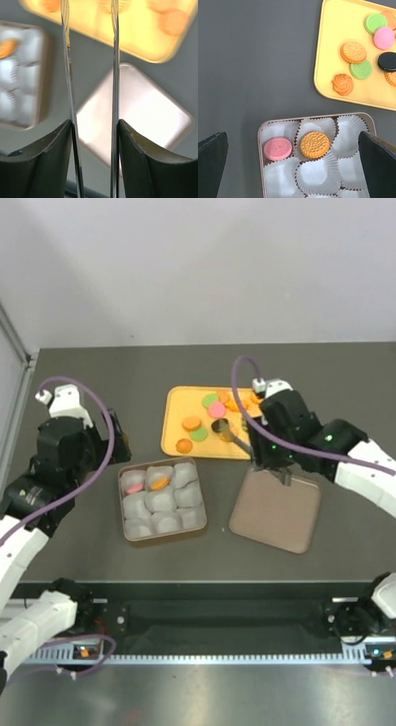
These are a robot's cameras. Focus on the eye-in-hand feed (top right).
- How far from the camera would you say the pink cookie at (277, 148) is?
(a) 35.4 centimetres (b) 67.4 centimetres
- (a) 35.4 centimetres
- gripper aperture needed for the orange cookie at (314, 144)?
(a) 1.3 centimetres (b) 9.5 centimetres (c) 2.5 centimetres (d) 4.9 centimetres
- (d) 4.9 centimetres
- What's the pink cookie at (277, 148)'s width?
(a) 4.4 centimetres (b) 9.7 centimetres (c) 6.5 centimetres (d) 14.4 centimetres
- (a) 4.4 centimetres
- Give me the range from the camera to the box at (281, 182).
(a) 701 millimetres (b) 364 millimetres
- (b) 364 millimetres
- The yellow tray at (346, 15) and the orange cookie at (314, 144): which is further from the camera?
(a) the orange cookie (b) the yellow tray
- (b) the yellow tray
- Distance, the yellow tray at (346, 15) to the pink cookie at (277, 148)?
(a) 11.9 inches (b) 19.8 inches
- (a) 11.9 inches
